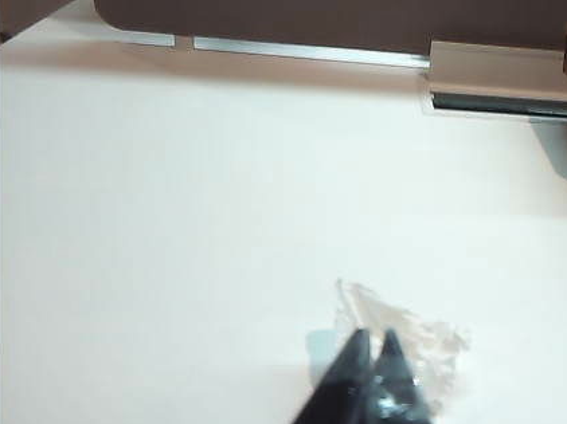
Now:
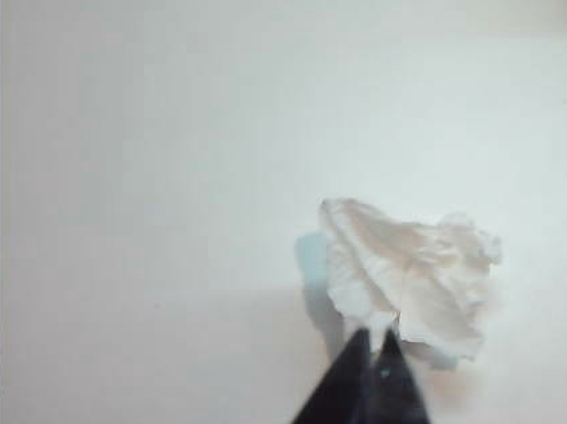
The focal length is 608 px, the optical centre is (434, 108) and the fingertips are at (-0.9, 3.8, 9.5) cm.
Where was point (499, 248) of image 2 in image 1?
[468, 335]
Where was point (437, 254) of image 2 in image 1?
[419, 334]
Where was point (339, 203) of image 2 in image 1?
[348, 284]
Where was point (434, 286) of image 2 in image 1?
[416, 356]
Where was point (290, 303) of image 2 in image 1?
[298, 375]
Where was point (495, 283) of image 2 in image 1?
[463, 375]
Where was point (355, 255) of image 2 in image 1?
[356, 323]
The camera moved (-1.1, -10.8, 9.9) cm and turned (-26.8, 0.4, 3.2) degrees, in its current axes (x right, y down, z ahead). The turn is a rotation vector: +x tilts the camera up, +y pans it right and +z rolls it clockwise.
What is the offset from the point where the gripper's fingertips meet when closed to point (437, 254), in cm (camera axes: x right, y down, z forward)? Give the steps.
Match in image 1: (419, 334)
Lens distortion: small
Without the rotation = (419, 334) rotated by (26.8, -0.4, -3.2) degrees = (420, 40)
Shift in y = 40 - 254 = -214 px
Pixels from centre = 40 - 108 = -68 px
Depth = (focal length * move down - pixels from centre * move ahead) / shift = (608 * (-10.8) - (-68) * 9.9) / (-214) = (-6566.4 - (-673.2)) / (-214) = -5893.2 / (-214) = 27.5 cm
Right of the camera = (x - centre x) * depth / focal length = (437 - 434) * 27.5 / 608 = 0.1 cm
Down from the camera = (y - centre y) * depth / focal length = (254 - 108) * 27.5 / 608 = 6.6 cm
Offset = (right, down, depth) - fingertips = (0.1, 6.6, 27.5) - (-0.9, 3.8, 9.5) = (1.0, 2.8, 18.0) cm
Between the fingers? no
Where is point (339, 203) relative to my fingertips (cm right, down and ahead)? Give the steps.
Match in image 1: (348, 284)
Lens distortion: small
Without the rotation = (348, 284) rotated by (26.8, -0.4, -3.2) degrees = (348, -2)
Shift in y = -2 - 203 = -205 px
Pixels from centre = -2 - 108 = -110 px
Depth = (focal length * move down - pixels from centre * move ahead) / shift = (608 * (-10.8) - (-110) * 9.9) / (-205) = (-6566.4 - (-1089)) / (-205) = -5477.4 / (-205) = 26.7 cm
Right of the camera = (x - centre x) * depth / focal length = (339 - 434) * 26.7 / 608 = -4.2 cm
Down from the camera = (y - centre y) * depth / focal length = (203 - 108) * 26.7 / 608 = 4.2 cm
Offset = (right, down, depth) - fingertips = (-4.2, 4.2, 26.7) - (-0.9, 3.8, 9.5) = (-3.3, 0.4, 17.2) cm
Between the fingers? no
